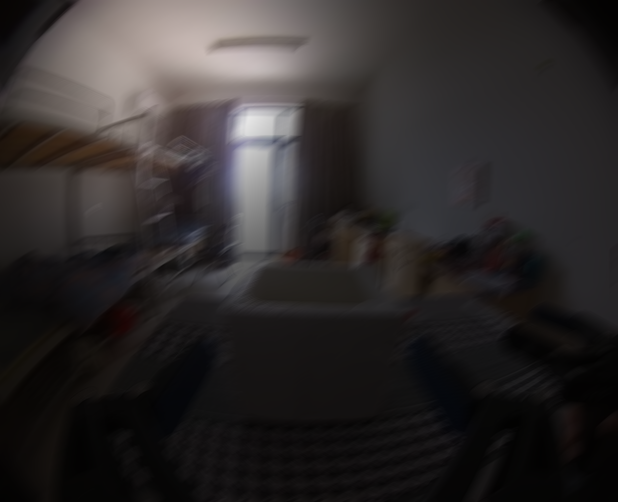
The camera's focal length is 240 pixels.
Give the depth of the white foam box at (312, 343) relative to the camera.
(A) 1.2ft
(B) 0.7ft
(B)
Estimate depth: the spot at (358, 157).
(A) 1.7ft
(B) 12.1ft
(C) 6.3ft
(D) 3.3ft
(B)
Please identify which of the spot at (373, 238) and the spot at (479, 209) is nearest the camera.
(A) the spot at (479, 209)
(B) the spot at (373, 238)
(B)
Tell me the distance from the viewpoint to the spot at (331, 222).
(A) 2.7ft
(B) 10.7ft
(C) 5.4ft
(B)
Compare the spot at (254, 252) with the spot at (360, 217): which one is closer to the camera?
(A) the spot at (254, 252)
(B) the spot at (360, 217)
(B)
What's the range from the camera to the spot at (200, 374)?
0.3ft
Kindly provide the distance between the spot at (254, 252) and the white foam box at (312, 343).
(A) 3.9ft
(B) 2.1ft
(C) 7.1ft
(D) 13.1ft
(D)
